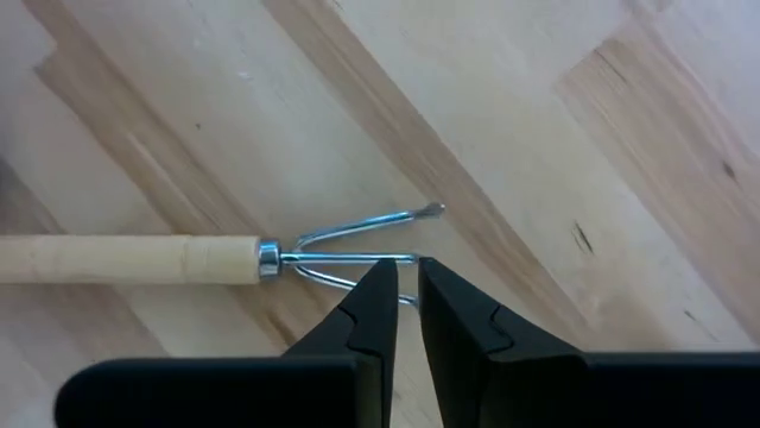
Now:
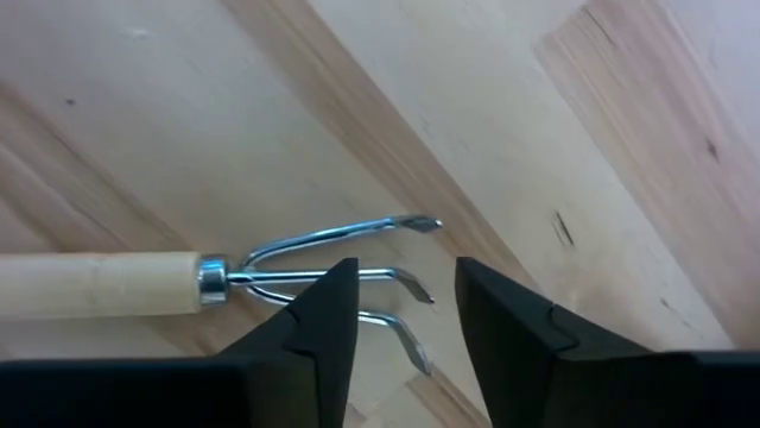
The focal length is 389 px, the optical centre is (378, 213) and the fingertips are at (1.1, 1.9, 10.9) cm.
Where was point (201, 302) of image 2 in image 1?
[259, 275]
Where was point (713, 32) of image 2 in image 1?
[722, 70]
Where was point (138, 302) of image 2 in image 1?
[216, 273]
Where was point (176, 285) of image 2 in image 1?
[242, 262]
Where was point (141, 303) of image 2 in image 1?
[218, 274]
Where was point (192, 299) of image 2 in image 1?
[254, 272]
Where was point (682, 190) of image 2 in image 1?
[700, 208]
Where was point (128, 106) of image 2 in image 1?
[233, 127]
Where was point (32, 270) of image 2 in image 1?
[146, 246]
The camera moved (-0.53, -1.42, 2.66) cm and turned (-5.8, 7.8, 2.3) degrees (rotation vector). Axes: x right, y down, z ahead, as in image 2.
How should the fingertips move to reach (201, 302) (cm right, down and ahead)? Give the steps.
Same point in image 1: (259, 275)
Lens distortion: small
Corrected for the turn = (259, 275) rotated by (5.8, -7.8, -2.3) degrees = (202, 243)
Shift in y = 243 - 302 = -59 px
Pixels from centre = 243 - 213 = 30 px
Depth = (focal length · move down - pixels from centre · move ahead) / shift = (389 · (-1.42) - 30 · 2.66) / (-59) = (-552.38 - 79.8) / (-59) = -632.18 / (-59) = 10.7 cm
Right of the camera = (x - centre x) · depth / focal length = (201 - 378) · 10.7 / 389 = -4.9 cm
Down from the camera = (y - centre y) · depth / focal length = (302 - 213) · 10.7 / 389 = 2.4 cm
Offset = (right, down, depth) - fingertips = (-4.9, 2.4, 10.7) - (1.1, 1.9, 10.9) = (-6.0, 0.5, -0.2) cm
Between the fingers? no
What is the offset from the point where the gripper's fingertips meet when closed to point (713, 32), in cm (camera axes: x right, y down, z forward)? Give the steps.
Same point in image 1: (722, 70)
Lens distortion: small
Corrected for the turn = (722, 70) rotated by (5.8, -7.8, -2.3) degrees = (643, 29)
Shift in x = 643 - 713 = -70 px
Pixels from centre = 643 - 378 = 265 px
Depth = (focal length · move right - pixels from centre · move ahead) / shift = (389 · (-0.53) - 265 · 2.66) / (-70) = (-206.17 - 704.9) / (-70) = -911.07 / (-70) = 13.0 cm
Right of the camera = (x - centre x) · depth / focal length = (713 - 378) · 13.0 / 389 = 11.2 cm
Down from the camera = (y - centre y) · depth / focal length = (32 - 213) · 13.0 / 389 = -6.0 cm
Offset = (right, down, depth) - fingertips = (11.2, -6.0, 13.0) - (1.1, 1.9, 10.9) = (10.1, -7.9, 2.1) cm
Between the fingers? no
